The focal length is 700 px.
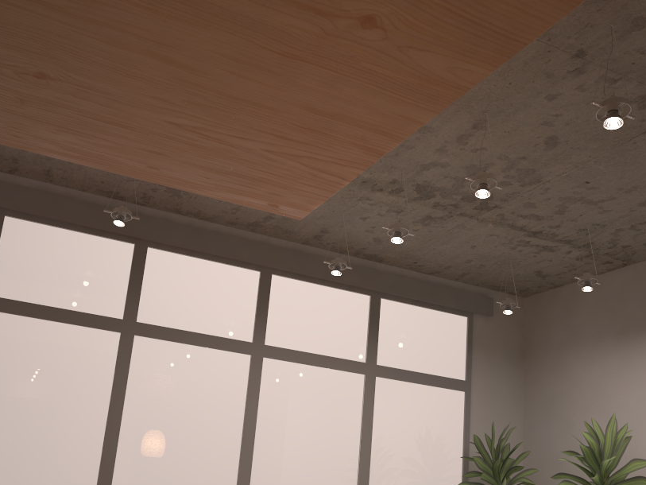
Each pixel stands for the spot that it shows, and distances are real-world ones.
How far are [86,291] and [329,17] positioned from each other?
3.63 m

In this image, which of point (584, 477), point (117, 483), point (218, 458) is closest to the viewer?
point (117, 483)

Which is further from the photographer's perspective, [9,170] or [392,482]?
[392,482]

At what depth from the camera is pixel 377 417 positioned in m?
5.75

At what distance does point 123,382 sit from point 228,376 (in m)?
0.80

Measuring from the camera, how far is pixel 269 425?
17.4 ft

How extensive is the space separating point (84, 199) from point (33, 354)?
1.21 metres

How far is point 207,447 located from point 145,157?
2904 mm

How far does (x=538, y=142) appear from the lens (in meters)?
4.06

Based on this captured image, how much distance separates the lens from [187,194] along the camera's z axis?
5.11 meters

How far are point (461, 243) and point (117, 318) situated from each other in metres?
2.70

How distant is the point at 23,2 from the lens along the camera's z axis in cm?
200

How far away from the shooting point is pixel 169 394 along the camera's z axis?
505cm

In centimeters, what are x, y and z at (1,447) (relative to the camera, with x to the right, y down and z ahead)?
(-213, 135, 447)

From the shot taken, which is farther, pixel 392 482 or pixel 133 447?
pixel 392 482

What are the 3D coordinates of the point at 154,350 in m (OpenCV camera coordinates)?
(-1.25, 0.79, 5.10)

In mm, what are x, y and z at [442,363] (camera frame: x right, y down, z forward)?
(1054, 1072, 6175)

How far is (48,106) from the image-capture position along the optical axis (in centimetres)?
251

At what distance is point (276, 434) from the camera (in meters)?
5.32

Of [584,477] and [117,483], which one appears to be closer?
[117,483]

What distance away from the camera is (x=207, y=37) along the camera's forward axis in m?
2.08

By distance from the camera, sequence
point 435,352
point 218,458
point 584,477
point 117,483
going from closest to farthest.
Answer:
point 117,483, point 218,458, point 584,477, point 435,352

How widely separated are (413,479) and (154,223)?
2969 millimetres
